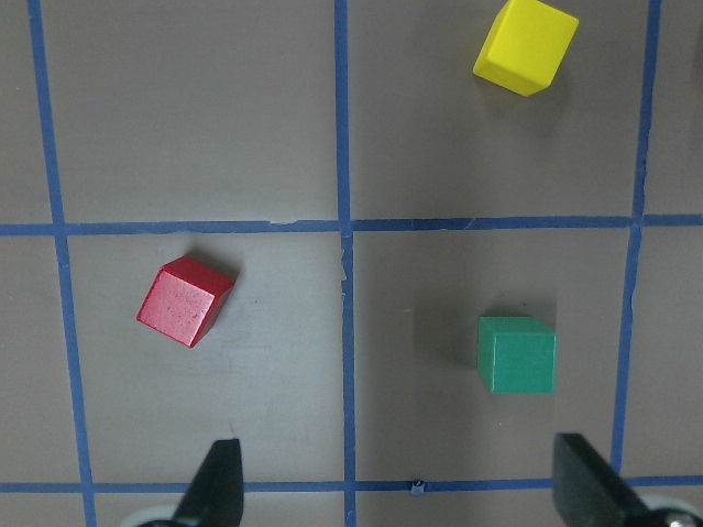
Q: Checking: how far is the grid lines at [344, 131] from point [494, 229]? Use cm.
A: 14.7 centimetres
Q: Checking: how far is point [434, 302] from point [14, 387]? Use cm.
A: 37.6 centimetres
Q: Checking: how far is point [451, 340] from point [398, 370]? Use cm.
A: 5.3 centimetres
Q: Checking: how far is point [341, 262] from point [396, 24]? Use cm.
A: 19.3 centimetres
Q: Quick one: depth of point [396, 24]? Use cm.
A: 39.8 centimetres
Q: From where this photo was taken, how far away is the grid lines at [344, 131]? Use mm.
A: 412 millimetres
